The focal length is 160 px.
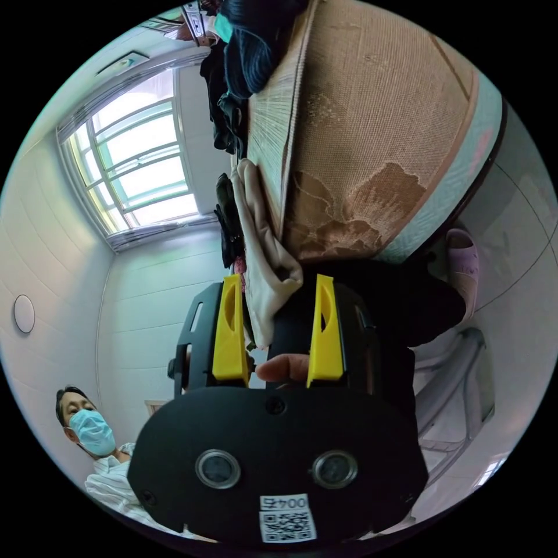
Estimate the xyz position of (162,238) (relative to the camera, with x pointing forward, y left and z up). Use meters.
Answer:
(2.614, 2.306, 0.881)

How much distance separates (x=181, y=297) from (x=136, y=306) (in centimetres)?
83.9

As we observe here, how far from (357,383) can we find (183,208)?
3409 millimetres

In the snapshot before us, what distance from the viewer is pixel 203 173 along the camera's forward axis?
2.031 metres

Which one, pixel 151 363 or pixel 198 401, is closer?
pixel 198 401

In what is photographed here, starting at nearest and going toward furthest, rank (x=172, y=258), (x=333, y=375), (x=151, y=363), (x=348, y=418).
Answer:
1. (x=348, y=418)
2. (x=333, y=375)
3. (x=151, y=363)
4. (x=172, y=258)

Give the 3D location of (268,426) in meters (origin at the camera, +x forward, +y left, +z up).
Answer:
(0.039, 0.004, -0.045)

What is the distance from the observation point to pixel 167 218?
8.392ft

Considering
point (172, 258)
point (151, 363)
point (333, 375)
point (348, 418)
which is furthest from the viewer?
point (172, 258)

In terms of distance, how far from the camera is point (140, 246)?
2476 millimetres

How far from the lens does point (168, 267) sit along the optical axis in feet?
7.748

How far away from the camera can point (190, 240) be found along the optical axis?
8.766 feet

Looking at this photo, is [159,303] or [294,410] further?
[159,303]

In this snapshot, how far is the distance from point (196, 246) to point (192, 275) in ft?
1.971

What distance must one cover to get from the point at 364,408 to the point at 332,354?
2.9 centimetres

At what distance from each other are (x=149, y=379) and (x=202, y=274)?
1760 mm

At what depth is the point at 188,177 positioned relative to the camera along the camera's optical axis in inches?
79.00

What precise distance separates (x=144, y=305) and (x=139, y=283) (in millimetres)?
443

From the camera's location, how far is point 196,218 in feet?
8.568

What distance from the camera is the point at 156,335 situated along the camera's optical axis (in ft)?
6.022

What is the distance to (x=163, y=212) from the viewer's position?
2.433 m

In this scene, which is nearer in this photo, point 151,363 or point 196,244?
point 151,363

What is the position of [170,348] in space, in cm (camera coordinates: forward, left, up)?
(179.3, 149.1, -86.7)
